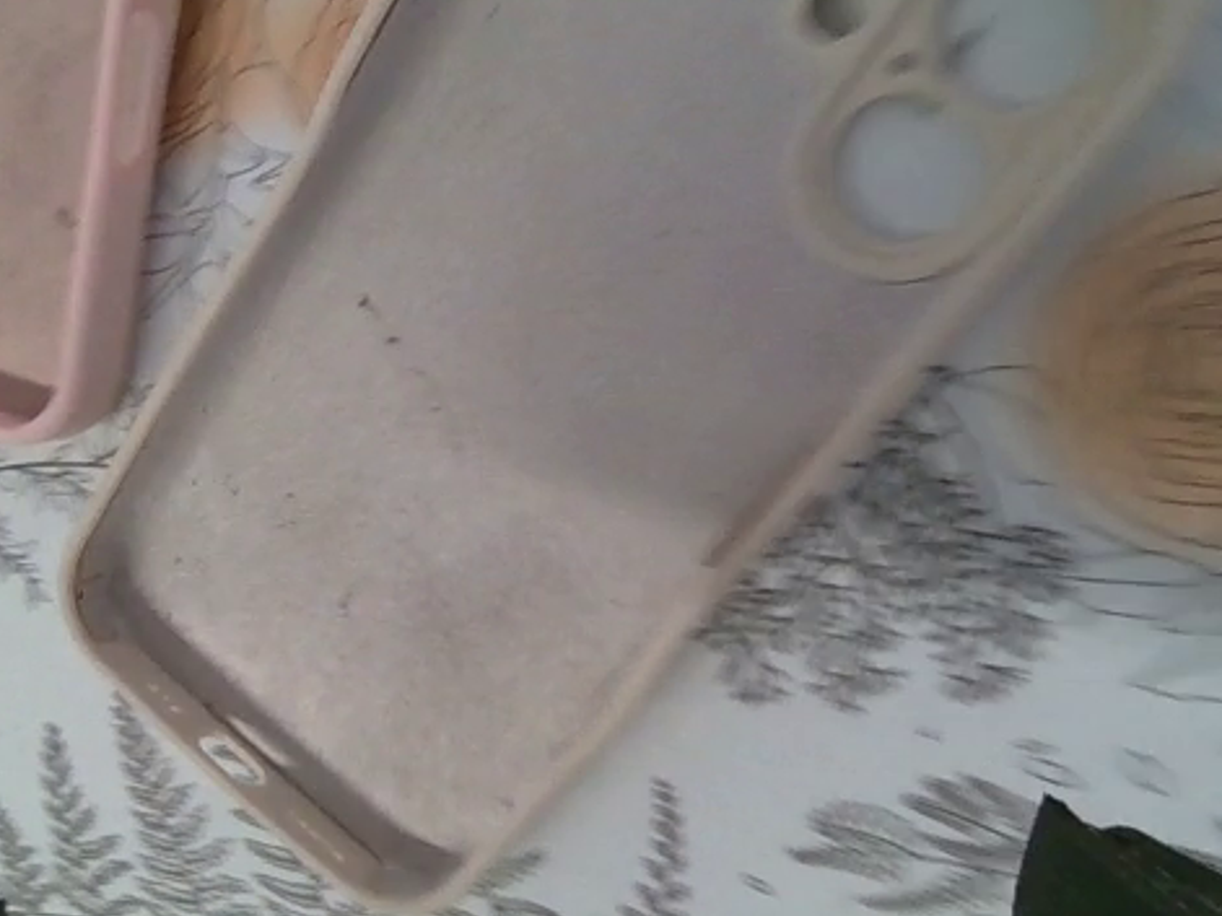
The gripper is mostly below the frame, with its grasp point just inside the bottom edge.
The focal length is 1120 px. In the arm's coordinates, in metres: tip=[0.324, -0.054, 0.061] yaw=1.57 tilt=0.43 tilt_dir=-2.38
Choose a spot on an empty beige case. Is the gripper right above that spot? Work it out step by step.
Empty beige case: pixel (546, 393)
Spot straight below the gripper: (666, 705)
Gap right in the image: about -0.016 m
Gap up in the image: about 0.041 m
Image right, in the arm's axes = (cos(yaw), sin(yaw)) = (cos(1.57), sin(1.57)) = (0.001, 1.000)
Image up, in the arm's axes = (-sin(yaw), cos(yaw)) = (-1.000, 0.001)
Move = gap right * image right + gap up * image up = -0.016 * (0.001, 1.000) + 0.041 * (-1.000, 0.001) = (-0.041, -0.016) m
Goal = tip + move = (0.324, -0.054) + (-0.041, -0.016) = (0.283, -0.070) m
Distance to move = sqrt((-0.041)^2 + (-0.016)^2) = 0.044 m
Lined up (within 0.02 m)? 0.044 >= 0.02, so no
